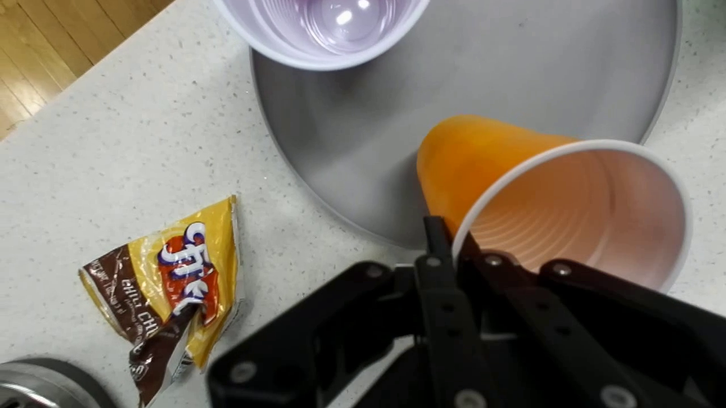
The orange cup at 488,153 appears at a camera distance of 15.5 cm.
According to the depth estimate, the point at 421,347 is 9.5 cm from the camera.
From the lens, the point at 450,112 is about 27.9 cm away.
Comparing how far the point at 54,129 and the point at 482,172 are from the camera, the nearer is the point at 482,172.
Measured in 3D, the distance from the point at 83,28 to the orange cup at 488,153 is 130.9 cm.
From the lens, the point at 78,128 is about 29.1 cm away.
